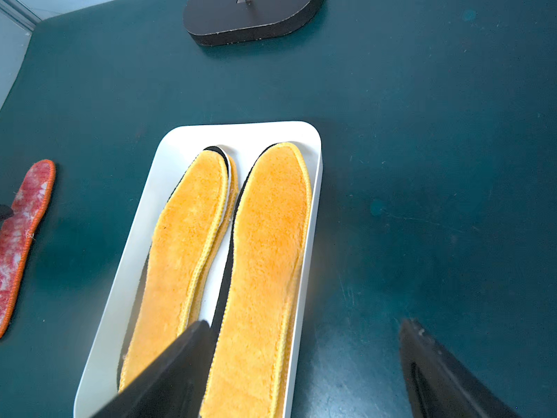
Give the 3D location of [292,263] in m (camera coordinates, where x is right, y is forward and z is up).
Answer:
(0.013, 0.195, -0.042)

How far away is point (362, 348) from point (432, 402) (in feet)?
0.402

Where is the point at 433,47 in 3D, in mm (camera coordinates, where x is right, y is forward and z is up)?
(171, 242, 166)

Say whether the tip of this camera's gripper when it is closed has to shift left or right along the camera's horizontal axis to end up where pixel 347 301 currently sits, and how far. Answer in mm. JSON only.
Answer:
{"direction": "right", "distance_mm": 48}

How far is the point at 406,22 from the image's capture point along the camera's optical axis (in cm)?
26.4

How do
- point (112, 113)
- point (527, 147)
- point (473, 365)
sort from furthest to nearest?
point (112, 113)
point (527, 147)
point (473, 365)

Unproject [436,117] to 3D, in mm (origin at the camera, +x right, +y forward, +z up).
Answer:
(157, 219, 84)

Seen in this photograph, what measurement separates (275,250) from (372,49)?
0.811ft

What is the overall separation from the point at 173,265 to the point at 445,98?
31.1cm

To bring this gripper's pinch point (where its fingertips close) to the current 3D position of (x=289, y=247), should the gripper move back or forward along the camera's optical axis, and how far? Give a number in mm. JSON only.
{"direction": "forward", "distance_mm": 105}

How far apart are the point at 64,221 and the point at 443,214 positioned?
0.471 meters

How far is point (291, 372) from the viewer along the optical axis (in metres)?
0.182

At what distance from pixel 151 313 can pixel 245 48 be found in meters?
0.334

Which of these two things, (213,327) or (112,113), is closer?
(213,327)

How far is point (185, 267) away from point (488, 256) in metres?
0.262

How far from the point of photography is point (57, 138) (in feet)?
1.387

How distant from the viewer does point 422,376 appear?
7.6 centimetres

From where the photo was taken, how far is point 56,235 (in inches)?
13.72

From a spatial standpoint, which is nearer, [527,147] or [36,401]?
[527,147]

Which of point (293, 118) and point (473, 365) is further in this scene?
point (293, 118)

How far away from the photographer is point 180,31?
0.405 m

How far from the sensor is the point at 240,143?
271 mm

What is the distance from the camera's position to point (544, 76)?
197mm

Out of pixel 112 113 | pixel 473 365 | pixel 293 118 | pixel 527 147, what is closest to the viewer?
pixel 473 365

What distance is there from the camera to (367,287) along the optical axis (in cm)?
19.8

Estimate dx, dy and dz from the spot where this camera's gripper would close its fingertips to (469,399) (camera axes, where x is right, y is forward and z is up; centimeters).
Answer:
(3.6, -3.8, 0.5)

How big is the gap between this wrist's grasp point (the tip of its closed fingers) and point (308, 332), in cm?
12.1
